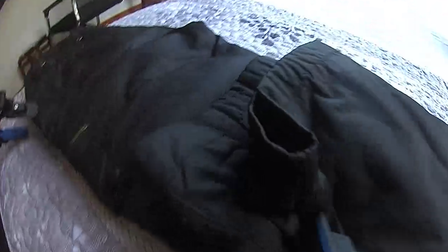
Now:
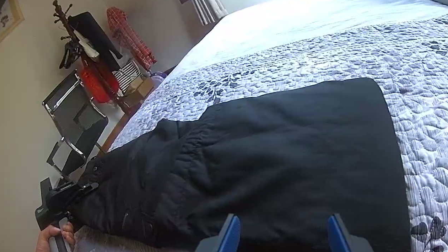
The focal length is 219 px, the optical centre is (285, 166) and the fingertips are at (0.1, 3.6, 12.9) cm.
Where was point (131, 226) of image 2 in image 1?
[81, 154]
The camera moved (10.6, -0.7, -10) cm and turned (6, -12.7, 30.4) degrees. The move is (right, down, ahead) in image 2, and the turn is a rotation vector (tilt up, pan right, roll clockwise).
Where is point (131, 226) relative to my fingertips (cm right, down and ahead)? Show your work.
In image 1: (81, 154)
Lens distortion: too large to triangulate
Estimated depth ~ 24.0 cm
Right of the camera ~ -21.4 cm
Down from the camera ~ 8.3 cm
From the fingertips = (right, down, depth) - fingertips = (-21.4, 8.3, 24.0) - (0.1, 3.6, 12.9) = (-21.5, 4.7, 11.1) cm
Would closing now pinch that exact spot? no
